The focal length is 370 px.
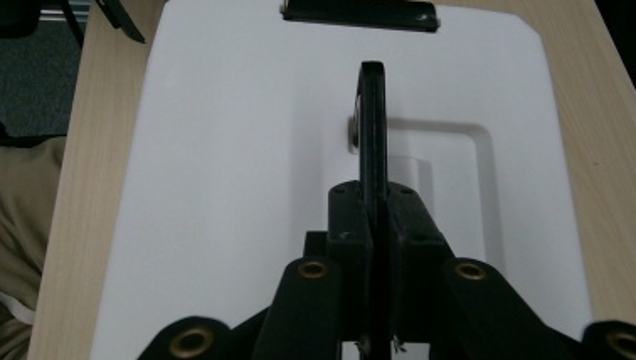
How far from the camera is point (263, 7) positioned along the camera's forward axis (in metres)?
0.16

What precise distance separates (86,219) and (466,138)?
30.4 cm

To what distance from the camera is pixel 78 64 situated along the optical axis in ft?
3.69

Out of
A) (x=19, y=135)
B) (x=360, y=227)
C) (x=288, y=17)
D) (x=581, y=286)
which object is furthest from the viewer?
(x=19, y=135)

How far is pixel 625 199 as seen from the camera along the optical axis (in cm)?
35.4

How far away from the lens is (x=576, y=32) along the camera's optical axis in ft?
1.42

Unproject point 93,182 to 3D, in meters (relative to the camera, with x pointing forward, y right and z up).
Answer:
(0.321, -0.194, -0.002)

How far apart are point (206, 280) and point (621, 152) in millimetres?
447

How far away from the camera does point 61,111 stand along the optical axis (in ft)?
3.50

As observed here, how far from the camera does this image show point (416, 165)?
144mm

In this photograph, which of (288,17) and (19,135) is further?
(19,135)

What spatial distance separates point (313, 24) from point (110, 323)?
13.3 cm

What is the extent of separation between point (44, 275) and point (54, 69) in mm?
1082

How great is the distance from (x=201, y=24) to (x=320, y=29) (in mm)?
50

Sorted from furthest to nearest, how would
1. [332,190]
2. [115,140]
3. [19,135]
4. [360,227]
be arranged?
[19,135] → [115,140] → [332,190] → [360,227]

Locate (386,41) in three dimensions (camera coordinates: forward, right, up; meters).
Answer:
(0.157, 0.030, 0.060)

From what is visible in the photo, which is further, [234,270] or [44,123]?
[44,123]

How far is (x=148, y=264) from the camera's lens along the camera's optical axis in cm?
11.2

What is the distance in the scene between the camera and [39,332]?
27.8 centimetres

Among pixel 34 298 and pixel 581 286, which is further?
pixel 34 298

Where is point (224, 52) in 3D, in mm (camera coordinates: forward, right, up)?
(148, -37, 51)

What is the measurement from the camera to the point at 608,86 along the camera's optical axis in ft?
1.33

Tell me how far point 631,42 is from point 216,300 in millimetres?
1400
